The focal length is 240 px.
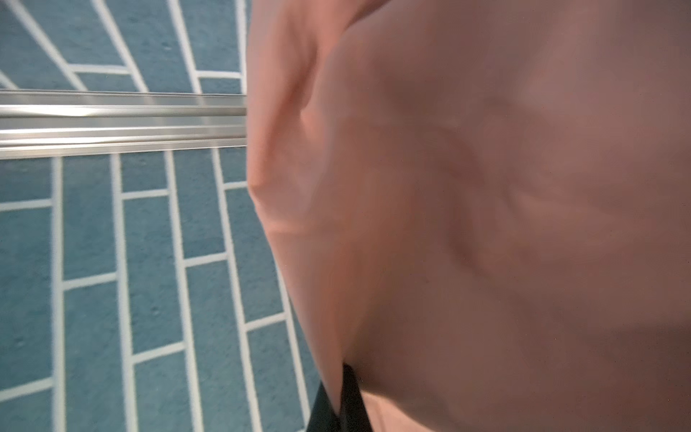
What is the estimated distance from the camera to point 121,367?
0.20m

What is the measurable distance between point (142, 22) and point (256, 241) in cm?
17.1

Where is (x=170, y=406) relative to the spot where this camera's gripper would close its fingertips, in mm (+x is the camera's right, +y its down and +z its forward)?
(-136, 82, 105)

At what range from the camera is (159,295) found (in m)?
0.22

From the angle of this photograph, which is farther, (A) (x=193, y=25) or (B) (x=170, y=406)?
(B) (x=170, y=406)

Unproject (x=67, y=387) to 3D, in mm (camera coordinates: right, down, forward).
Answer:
(-208, 109, 185)

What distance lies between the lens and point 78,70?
181 mm

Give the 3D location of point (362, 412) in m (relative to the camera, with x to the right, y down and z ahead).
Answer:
(0.007, 0.047, 0.068)

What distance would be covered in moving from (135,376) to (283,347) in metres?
0.12

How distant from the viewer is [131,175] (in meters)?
0.22

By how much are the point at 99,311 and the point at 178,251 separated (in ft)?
0.24

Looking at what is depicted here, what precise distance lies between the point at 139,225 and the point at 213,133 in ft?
0.34

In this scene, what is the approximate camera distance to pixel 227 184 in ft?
0.81

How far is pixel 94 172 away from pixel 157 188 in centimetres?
4.8

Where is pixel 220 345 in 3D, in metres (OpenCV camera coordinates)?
(-0.106, 0.094, 0.220)

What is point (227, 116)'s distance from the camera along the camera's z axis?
0.21 meters

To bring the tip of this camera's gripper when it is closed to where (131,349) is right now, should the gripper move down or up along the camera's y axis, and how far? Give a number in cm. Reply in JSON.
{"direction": "down", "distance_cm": 3.8}

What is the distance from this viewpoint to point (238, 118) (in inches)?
8.36

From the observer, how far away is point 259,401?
21.6cm

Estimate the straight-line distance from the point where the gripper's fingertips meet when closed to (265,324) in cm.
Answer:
16.0

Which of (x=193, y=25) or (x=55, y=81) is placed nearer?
(x=193, y=25)

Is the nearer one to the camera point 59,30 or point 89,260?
point 59,30

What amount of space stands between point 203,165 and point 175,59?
0.08 meters

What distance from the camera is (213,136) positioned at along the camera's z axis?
208 mm
